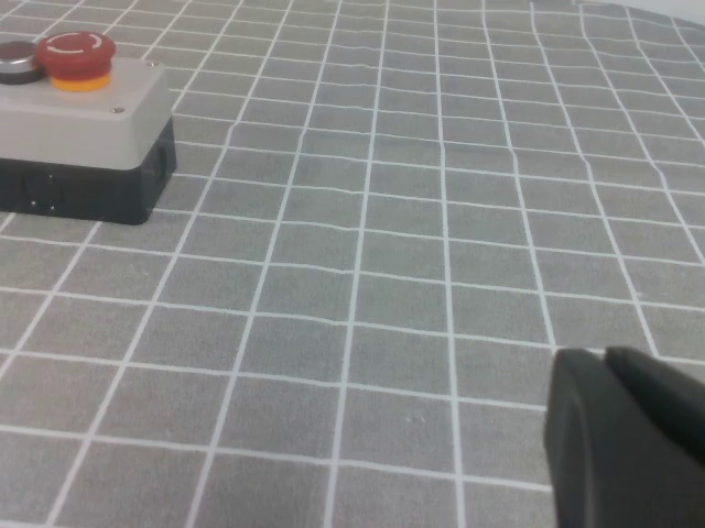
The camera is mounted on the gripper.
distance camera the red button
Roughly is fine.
34cm.
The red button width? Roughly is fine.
4cm.
